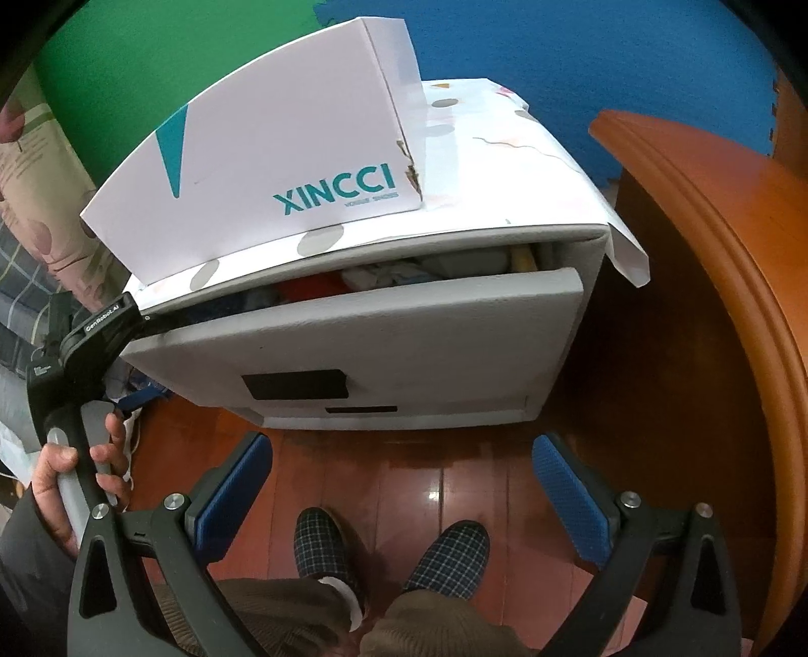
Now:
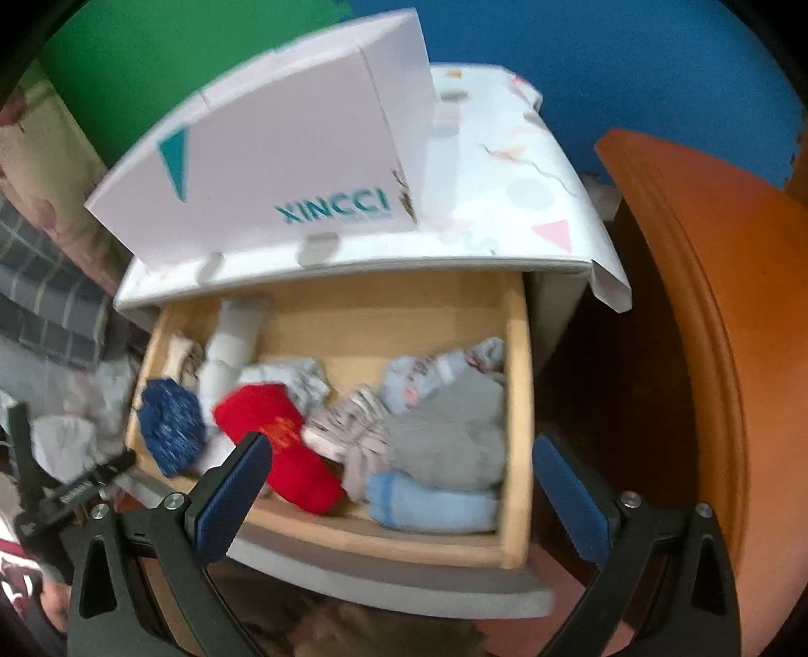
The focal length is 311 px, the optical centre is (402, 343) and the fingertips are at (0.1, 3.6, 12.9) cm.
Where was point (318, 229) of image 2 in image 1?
[319, 217]
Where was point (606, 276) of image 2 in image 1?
[623, 243]
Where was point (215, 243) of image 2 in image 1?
[211, 244]
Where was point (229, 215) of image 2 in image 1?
[225, 209]
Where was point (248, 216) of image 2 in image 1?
[246, 208]
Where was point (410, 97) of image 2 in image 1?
[407, 86]
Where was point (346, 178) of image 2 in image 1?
[348, 155]
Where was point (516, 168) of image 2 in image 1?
[516, 152]
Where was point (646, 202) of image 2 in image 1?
[652, 170]
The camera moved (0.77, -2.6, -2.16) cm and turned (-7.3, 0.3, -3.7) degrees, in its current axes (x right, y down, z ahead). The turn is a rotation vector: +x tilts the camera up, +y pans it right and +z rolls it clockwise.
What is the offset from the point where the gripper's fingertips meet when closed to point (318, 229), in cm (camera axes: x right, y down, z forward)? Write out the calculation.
Same point in image 1: (319, 217)
Lens distortion: small
Without the rotation = (319, 217) rotated by (7.3, -0.3, 3.7) degrees = (322, 162)
Parallax in y = 162 - 229 = -67 px
Pixels from centre = 162 - 343 = -181 px
Depth = (focal length * move down - pixels from centre * move ahead) / parallax = (311 * (-2.6) - (-181) * (-2.16)) / (-67) = (-808.6 - 390.96) / (-67) = -1199.56 / (-67) = 17.9 cm
Right of the camera ~ -5.2 cm
Down from the camera ~ -7.1 cm
From the fingertips = (right, down, depth) - fingertips = (-5.2, -7.1, 17.9) - (0.1, 3.6, 12.9) = (-5.3, -10.7, 5.0) cm
If I closed now, would that point be between the fingertips? no
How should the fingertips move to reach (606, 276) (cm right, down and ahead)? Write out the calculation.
Same point in image 1: (623, 243)
Lens distortion: too large to triangulate
Depth ~ 14.7 cm
Right of the camera ~ 11.7 cm
Down from the camera ~ -3.8 cm
From the fingertips = (right, down, depth) - fingertips = (11.7, -3.8, 14.7) - (0.1, 3.6, 12.9) = (11.6, -7.4, 1.8) cm
If I closed now, would that point be between the fingertips? no
